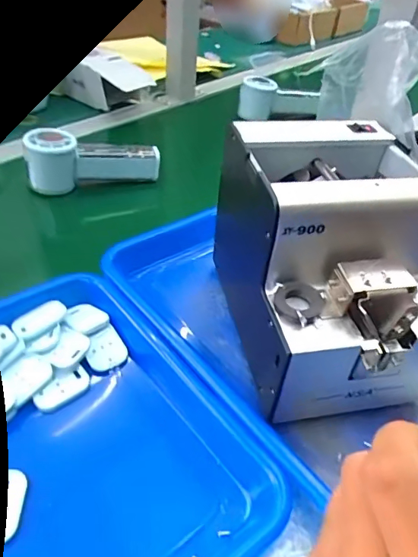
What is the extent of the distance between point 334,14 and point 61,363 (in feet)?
4.33

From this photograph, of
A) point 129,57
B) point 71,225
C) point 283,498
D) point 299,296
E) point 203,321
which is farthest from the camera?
point 129,57

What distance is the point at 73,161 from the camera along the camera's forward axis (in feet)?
1.67

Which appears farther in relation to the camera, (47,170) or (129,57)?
(129,57)

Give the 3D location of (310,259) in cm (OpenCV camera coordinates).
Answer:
(6.5, -1.2, 28.3)

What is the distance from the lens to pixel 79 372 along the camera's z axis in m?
0.32

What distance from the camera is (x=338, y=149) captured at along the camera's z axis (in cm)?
32.4

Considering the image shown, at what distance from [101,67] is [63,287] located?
0.54 m

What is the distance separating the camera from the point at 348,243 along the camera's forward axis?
0.927ft

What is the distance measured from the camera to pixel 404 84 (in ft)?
1.52

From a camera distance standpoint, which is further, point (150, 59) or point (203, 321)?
point (150, 59)

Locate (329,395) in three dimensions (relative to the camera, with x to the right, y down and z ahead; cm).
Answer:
(7.9, 7.7, 29.1)

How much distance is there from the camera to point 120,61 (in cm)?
73.0

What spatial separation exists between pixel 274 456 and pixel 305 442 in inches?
1.12

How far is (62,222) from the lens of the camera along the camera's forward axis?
573mm

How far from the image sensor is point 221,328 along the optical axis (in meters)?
0.37

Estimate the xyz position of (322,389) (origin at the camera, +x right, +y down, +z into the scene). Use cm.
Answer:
(7.3, 7.1, 28.4)

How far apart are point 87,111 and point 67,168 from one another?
287 mm

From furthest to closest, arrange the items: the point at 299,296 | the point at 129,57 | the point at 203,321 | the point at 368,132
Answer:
the point at 129,57 → the point at 203,321 → the point at 368,132 → the point at 299,296

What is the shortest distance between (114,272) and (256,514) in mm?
219

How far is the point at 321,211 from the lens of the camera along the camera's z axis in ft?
0.85

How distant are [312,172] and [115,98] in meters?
0.48

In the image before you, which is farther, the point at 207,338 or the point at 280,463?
the point at 207,338
